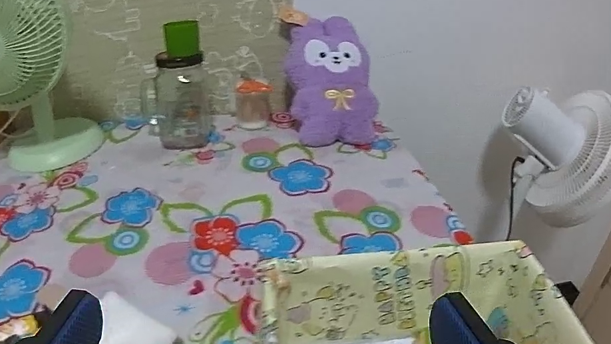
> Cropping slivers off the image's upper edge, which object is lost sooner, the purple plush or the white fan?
the purple plush
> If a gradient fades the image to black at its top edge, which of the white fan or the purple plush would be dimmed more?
the purple plush
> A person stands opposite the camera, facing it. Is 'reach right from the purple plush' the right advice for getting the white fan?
no
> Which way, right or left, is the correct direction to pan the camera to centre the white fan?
right
